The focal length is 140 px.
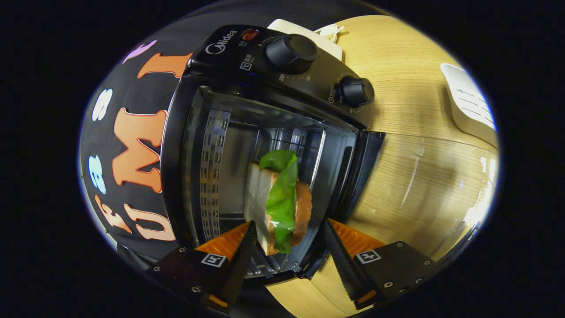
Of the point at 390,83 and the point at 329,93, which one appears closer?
the point at 329,93

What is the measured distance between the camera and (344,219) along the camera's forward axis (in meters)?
0.145

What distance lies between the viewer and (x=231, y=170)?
25.6cm

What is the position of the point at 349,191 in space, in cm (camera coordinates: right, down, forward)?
(6.7, 3.2, 14.3)

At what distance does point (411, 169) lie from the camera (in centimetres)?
10.3

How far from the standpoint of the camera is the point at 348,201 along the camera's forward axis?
0.143 m

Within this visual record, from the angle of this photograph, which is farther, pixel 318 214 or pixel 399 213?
pixel 318 214

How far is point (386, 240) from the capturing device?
11.2cm

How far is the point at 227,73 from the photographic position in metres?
0.062

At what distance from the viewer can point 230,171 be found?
10.04 inches

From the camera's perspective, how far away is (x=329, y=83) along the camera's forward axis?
0.093m

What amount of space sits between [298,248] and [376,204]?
0.413ft

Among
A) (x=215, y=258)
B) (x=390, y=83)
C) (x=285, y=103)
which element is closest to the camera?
(x=215, y=258)

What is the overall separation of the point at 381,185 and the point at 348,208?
0.155 ft

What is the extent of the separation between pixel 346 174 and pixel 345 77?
0.107 metres

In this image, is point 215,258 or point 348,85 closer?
point 215,258

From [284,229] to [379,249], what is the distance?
0.075m

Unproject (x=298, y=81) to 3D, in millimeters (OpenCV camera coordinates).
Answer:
(8, -64, 81)

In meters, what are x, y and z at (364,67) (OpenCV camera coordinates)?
(0.119, -0.171, 0.148)

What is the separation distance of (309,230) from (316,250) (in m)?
0.036

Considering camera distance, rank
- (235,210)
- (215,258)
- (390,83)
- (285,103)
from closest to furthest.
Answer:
1. (215,258)
2. (285,103)
3. (390,83)
4. (235,210)

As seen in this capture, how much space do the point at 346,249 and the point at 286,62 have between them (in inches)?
5.94

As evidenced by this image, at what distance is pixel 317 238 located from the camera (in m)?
0.153
